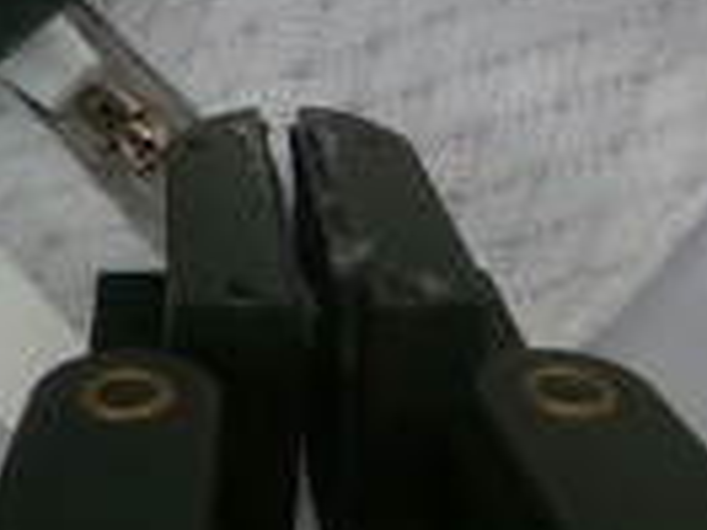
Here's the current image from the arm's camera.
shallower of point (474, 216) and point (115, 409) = point (115, 409)
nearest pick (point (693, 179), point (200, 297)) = point (200, 297)
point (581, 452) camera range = 6 centimeters
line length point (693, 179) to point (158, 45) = 6 centimeters
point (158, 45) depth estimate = 12 centimeters
